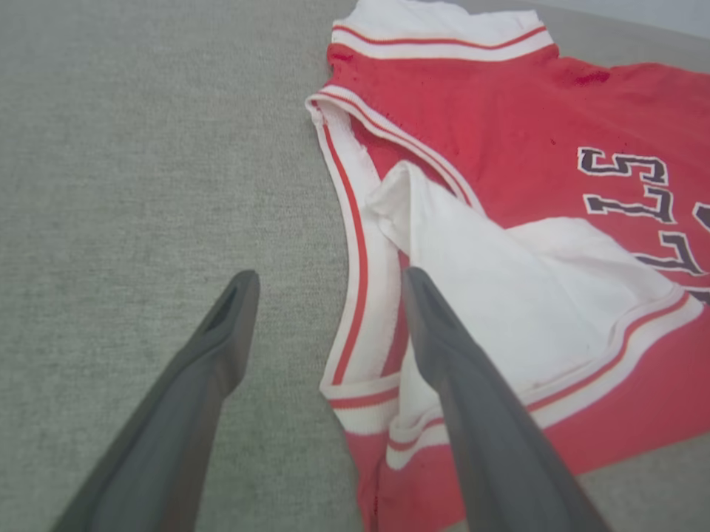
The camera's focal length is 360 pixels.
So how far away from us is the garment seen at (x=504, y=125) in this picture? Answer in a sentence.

The scene depth at the garment seen at (x=504, y=125) is 22.1 centimetres.

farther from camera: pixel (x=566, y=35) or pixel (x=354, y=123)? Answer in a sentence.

Of pixel (x=566, y=35) and pixel (x=354, y=123), the one sitting further away is pixel (x=566, y=35).

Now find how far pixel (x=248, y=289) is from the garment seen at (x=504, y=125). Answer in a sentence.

The direct distance between the garment seen at (x=504, y=125) and pixel (x=248, y=289) works out to 19.7 centimetres.

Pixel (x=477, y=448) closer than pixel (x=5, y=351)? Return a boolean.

True

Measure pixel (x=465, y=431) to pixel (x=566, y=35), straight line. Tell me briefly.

The distance separating pixel (x=465, y=431) and pixel (x=566, y=35) is roughly 40.6 centimetres.

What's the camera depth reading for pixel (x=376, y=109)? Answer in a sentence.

Seen from the camera, pixel (x=376, y=109) lies at a depth of 20.1 centimetres.

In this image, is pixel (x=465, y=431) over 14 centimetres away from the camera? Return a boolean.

False

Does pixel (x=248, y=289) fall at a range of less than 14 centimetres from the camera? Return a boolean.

True

